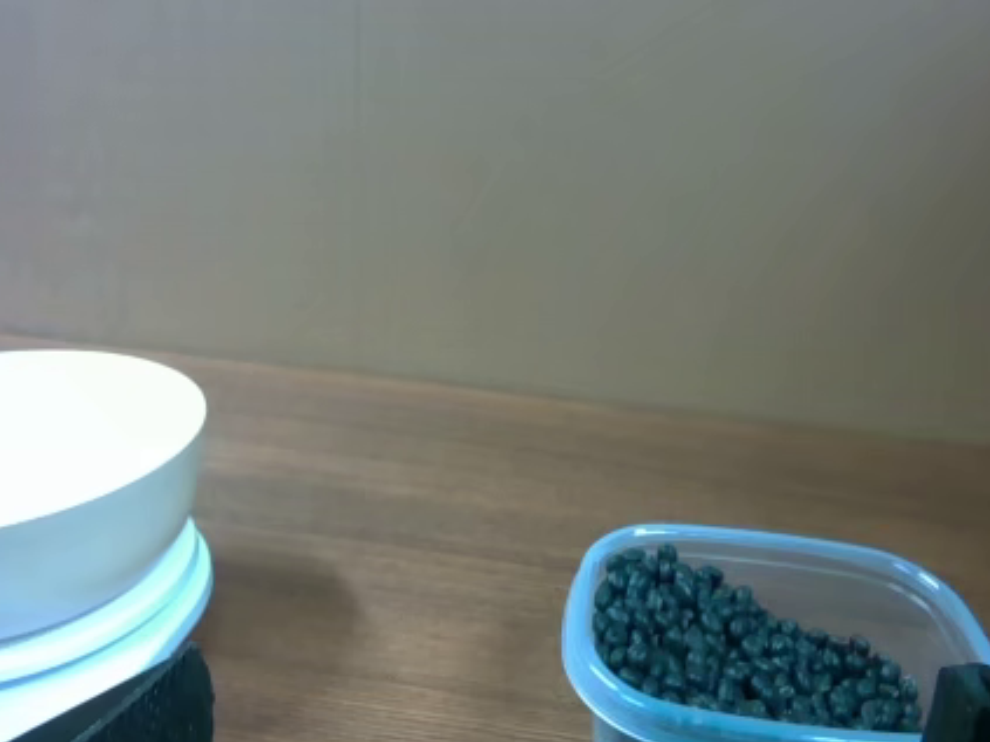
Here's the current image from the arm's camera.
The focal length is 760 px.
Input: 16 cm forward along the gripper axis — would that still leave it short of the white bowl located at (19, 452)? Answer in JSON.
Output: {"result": true}
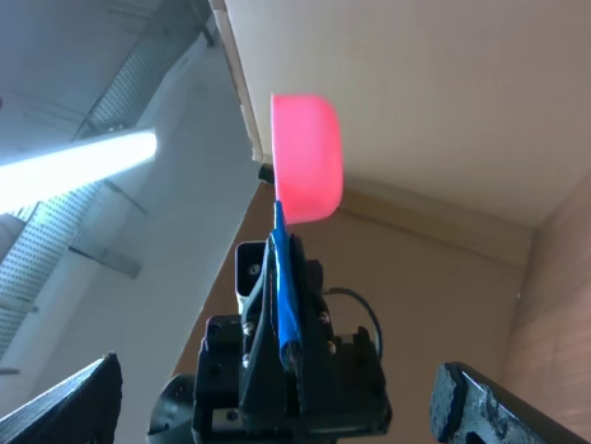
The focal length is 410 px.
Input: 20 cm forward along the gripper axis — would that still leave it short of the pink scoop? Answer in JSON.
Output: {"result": false}
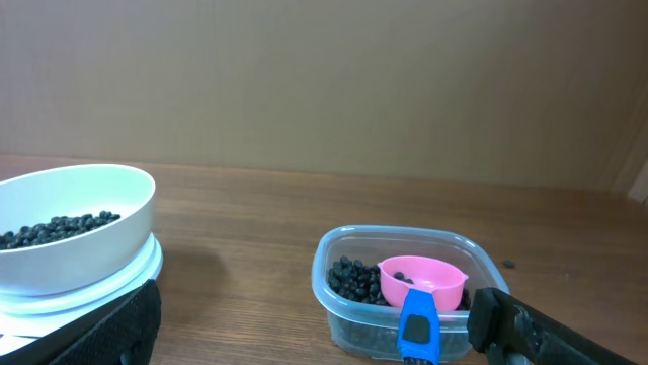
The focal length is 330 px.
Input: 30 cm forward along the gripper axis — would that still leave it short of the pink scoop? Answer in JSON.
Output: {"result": false}
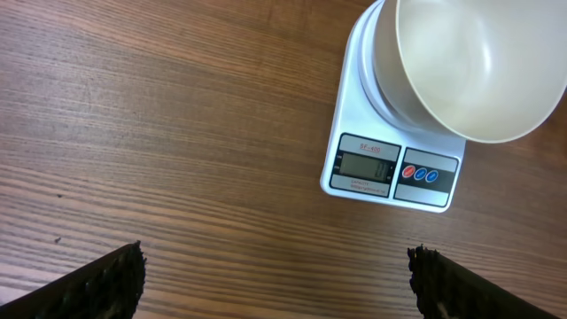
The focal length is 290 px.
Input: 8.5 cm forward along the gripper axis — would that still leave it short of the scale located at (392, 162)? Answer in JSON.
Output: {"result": true}
